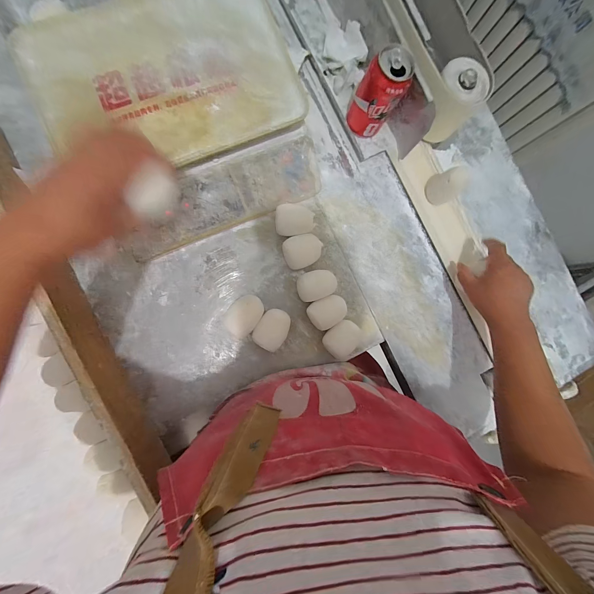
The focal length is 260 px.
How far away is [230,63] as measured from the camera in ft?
1.18

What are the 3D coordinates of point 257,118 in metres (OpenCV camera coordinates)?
(-0.055, -0.247, 0.361)

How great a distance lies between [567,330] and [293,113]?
25.04 inches

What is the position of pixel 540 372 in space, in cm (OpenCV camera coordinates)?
(32.0, 9.9, 34.3)

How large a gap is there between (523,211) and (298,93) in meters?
0.48

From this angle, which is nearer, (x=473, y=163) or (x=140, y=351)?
(x=140, y=351)

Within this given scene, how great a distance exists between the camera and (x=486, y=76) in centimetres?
39.9

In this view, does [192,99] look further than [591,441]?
No

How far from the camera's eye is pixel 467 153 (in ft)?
1.67

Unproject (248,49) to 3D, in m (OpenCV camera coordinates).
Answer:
(-0.068, -0.346, 0.364)

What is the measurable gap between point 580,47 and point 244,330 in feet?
4.16

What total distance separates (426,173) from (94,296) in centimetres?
62.3

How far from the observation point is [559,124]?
2.890 ft

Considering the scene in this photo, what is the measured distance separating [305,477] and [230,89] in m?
0.47

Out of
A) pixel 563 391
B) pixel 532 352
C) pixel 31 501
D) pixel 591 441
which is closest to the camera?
pixel 532 352

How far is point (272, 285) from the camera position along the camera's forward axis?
1.489 ft

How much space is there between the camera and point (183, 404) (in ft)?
1.44

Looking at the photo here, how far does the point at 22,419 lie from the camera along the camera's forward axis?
0.42 meters

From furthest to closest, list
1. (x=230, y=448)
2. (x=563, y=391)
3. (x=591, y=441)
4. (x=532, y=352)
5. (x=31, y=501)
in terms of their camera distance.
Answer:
(x=591, y=441), (x=563, y=391), (x=31, y=501), (x=532, y=352), (x=230, y=448)

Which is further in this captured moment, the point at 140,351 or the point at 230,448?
the point at 140,351

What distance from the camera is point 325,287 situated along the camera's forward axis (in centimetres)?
43.2

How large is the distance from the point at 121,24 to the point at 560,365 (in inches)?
35.79

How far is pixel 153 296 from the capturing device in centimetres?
43.5
